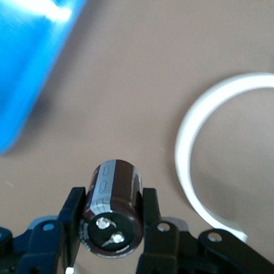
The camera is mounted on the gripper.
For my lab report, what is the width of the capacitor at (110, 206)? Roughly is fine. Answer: 3 centimeters.
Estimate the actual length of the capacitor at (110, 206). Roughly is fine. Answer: 5 centimeters.
